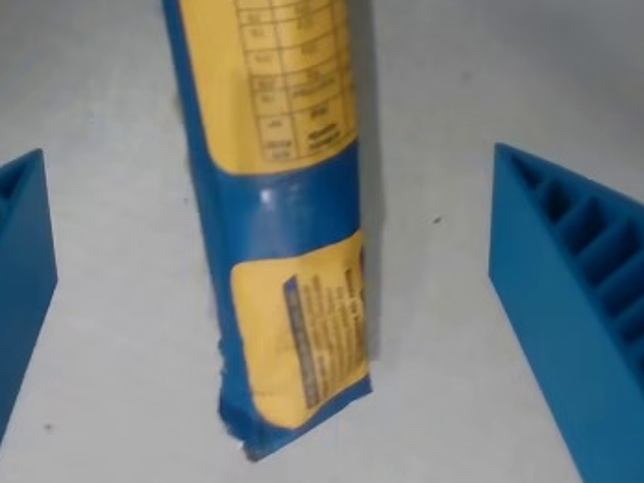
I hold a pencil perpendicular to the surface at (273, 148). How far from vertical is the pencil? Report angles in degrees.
4°.
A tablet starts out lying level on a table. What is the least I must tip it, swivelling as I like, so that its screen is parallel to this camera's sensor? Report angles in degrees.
30°.
